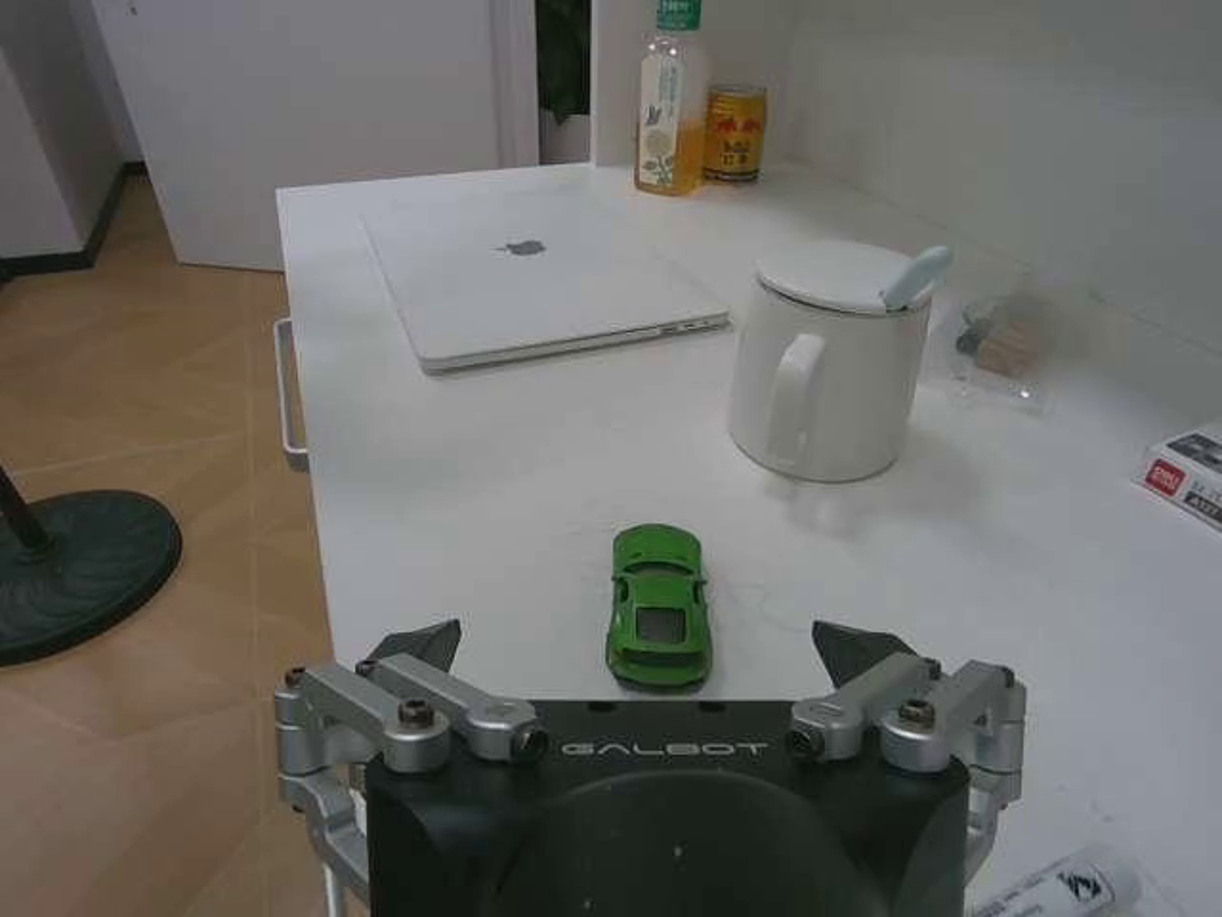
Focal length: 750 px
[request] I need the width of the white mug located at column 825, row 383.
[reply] 8.5 cm
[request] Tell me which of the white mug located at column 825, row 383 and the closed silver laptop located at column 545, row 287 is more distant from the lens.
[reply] the closed silver laptop
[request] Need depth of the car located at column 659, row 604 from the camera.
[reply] 27.0 cm
